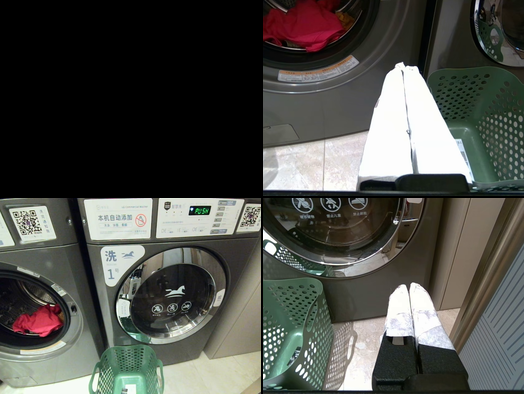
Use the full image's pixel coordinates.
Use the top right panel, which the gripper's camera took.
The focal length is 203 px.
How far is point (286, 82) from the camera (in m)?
0.603
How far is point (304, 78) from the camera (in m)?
0.611
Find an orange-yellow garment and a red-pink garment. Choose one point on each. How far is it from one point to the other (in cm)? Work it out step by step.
Orange-yellow garment: pixel (344, 18), depth ~ 70.3 cm
Red-pink garment: pixel (301, 23), depth ~ 61.9 cm
Gap across the image ~ 12.5 cm
Depth gap = 70.3 - 61.9 = 8.4 cm
Total distance = sqrt(gap across the image**2 + depth gap**2) = sqrt(12.5**2 + 8.4**2) = 15.1 cm
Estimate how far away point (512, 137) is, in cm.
62.9
